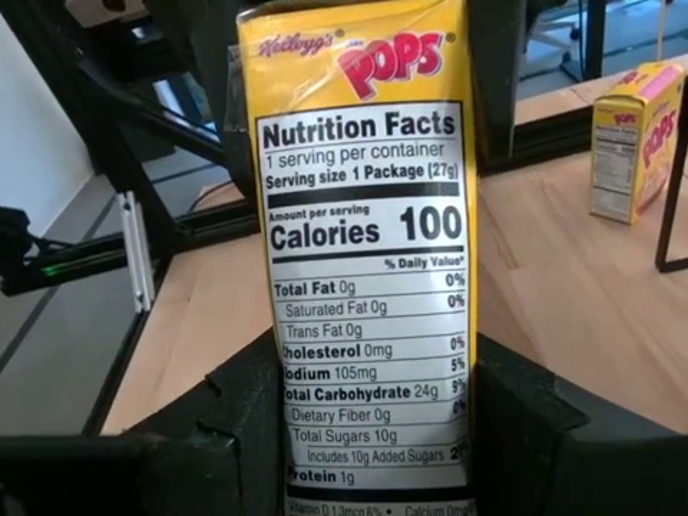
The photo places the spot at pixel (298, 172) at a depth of 3.2 inches.
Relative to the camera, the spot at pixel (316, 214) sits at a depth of 3.2 inches.
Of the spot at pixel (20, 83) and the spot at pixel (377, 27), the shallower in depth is the spot at pixel (377, 27).
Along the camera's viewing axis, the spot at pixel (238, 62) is 3.3 inches out.
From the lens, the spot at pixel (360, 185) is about 3.1 inches away.
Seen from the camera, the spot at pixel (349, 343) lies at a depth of 3.2 inches.
